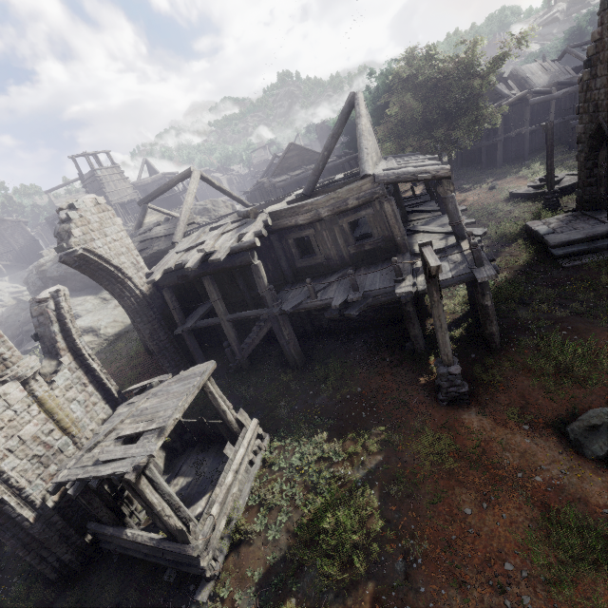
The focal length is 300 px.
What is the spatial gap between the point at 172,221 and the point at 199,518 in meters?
13.6

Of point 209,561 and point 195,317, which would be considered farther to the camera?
point 195,317

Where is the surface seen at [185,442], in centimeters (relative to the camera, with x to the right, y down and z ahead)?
(-398, 466, 1024)

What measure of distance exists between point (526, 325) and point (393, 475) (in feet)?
22.9

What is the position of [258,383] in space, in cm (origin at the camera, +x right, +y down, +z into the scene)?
(-180, 317, 1214)

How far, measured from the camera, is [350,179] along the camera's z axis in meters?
13.4

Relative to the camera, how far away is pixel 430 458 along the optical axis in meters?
7.43

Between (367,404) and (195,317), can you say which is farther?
(195,317)

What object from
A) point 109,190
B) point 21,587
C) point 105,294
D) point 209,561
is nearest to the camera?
point 209,561

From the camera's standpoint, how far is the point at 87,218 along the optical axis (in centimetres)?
1154

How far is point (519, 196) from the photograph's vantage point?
21.0 metres

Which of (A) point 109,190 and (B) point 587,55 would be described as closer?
(B) point 587,55

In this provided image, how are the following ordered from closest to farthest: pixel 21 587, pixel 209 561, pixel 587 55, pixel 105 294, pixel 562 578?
1. pixel 562 578
2. pixel 209 561
3. pixel 21 587
4. pixel 587 55
5. pixel 105 294

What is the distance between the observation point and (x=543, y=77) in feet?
100

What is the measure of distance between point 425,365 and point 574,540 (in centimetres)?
571

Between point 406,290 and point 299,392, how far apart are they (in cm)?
522

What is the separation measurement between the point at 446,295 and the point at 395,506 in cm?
942

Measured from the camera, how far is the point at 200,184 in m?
78.2

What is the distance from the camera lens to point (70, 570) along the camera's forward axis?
7.73 m

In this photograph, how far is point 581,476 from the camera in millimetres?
6148

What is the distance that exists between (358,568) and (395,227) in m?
9.74

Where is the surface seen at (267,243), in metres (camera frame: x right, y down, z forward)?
(-1.56, -2.58, 12.98)

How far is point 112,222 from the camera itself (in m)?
12.8
